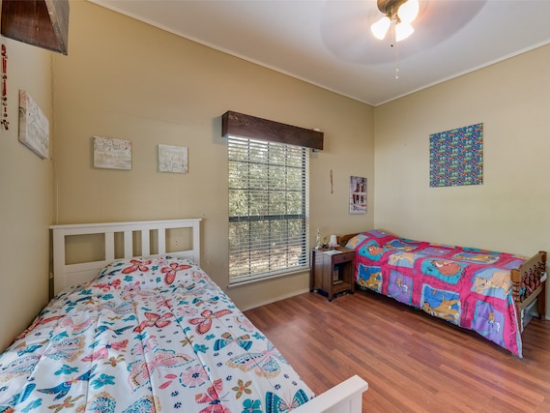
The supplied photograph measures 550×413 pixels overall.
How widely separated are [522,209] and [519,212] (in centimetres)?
4

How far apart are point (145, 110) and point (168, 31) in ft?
2.73

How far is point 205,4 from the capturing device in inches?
78.8

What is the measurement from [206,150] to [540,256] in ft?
11.5

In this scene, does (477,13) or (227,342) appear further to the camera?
(477,13)

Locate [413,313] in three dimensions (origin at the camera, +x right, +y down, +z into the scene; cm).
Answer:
(154, 119, 258)

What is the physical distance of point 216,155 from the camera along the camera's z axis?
2.54 metres

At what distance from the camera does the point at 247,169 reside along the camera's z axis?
108 inches

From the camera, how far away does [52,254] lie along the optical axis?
6.06 ft

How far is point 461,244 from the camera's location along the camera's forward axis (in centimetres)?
295

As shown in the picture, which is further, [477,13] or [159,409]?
[477,13]

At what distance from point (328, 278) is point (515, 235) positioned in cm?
212

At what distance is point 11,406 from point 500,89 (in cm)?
435

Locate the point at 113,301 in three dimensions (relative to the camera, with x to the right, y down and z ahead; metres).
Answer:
(-1.05, 0.62, 1.59)

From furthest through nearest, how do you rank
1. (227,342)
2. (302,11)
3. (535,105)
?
1. (535,105)
2. (302,11)
3. (227,342)

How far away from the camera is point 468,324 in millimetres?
2069

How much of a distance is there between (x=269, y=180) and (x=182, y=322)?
6.14 ft

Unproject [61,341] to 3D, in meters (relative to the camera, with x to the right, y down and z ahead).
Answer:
(-0.97, 0.62, 1.12)

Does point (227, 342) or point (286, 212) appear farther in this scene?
point (286, 212)

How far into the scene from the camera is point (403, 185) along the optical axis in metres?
3.54

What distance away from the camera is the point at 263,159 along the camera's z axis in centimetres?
283

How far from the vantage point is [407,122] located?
350 cm

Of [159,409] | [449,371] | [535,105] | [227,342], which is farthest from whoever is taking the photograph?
[535,105]
